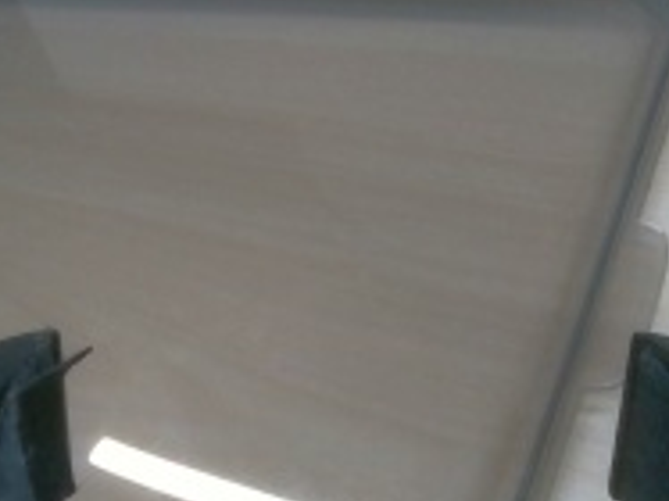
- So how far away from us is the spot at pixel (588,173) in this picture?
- 19.6 cm
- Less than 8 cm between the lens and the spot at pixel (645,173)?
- nope
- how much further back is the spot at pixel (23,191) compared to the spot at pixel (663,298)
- 6.9 cm
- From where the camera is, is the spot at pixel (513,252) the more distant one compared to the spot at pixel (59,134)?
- nope
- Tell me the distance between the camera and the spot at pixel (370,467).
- 15.5 cm
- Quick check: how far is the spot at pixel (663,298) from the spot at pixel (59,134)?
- 18.6 cm
